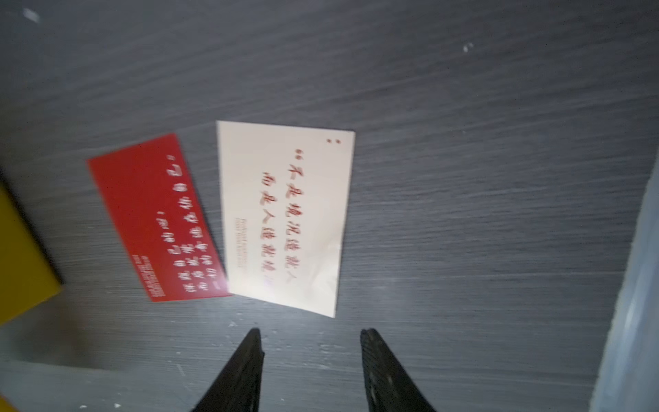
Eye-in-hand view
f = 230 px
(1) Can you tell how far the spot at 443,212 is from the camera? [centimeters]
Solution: 15.4
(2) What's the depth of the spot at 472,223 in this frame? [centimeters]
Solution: 15.2
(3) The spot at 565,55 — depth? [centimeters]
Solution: 11.9
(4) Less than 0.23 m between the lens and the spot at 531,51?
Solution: yes
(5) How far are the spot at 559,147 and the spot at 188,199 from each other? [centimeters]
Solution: 25.6
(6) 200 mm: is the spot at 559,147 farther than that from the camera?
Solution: no
